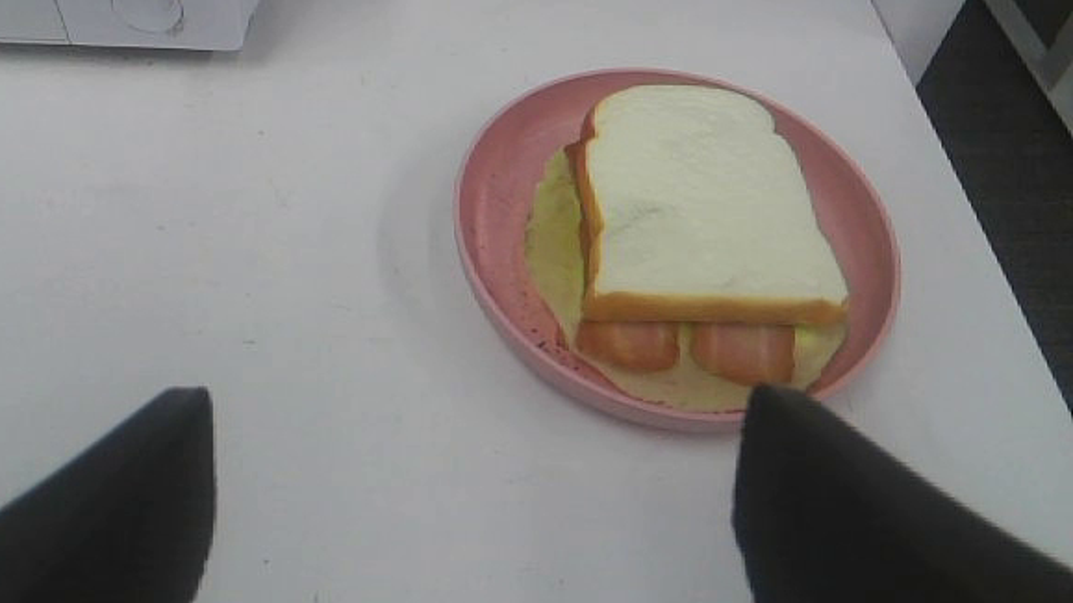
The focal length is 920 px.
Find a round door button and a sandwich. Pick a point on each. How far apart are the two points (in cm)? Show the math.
Round door button: at (143, 2), depth ≈ 48.8 cm
Sandwich: at (688, 275), depth ≈ 38.3 cm
Gap in the image plane ≈ 29.5 cm
Depth gap = 48.8 - 38.3 = 10.5 cm
Total distance = sqrt(gap in the image plane^2 + depth gap^2) = sqrt(29.5^2 + 10.5^2) = 31.3 cm
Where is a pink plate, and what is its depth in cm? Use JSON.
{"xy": [514, 145], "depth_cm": 47.4}
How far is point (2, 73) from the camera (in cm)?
51.8
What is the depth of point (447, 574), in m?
0.352
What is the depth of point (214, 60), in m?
0.534
